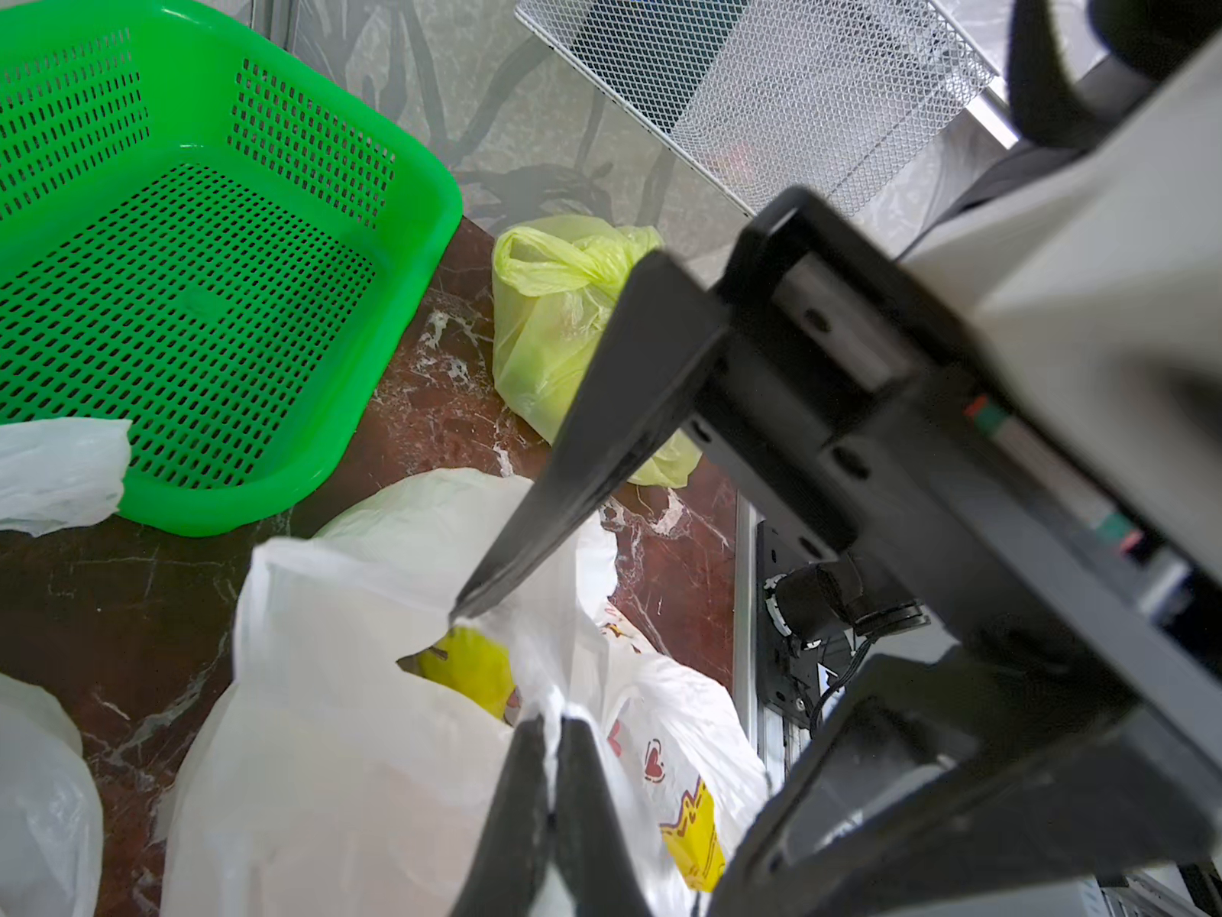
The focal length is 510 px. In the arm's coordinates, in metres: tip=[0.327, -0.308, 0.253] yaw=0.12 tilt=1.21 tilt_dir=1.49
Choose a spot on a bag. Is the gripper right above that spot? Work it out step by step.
Bag: at (560, 259)
Going straight down, the gripper lands at: (331, 851)
Offset right in the image ≈ 0.052 m
Offset up in the image ≈ 0.327 m
Image right, in the arm's axes = (cos(yaw), sin(yaw)) = (cos(0.12), sin(0.12)) = (0.993, 0.120)
Image up, in the arm's axes = (-sin(yaw), cos(yaw)) = (-0.120, 0.993)
Move = offset right × image right + offset up × image up = 0.052 × (0.993, 0.120) + 0.327 × (-0.120, 0.993) = (0.012, 0.331) m
Goal = tip + move = (0.327, -0.308) + (0.012, 0.331) = (0.339, 0.023) m
Length of the move = √(0.012² + 0.331²) = 0.331 m
Lined up (within 0.02 m)? 0.331 ≥ 0.02, so no
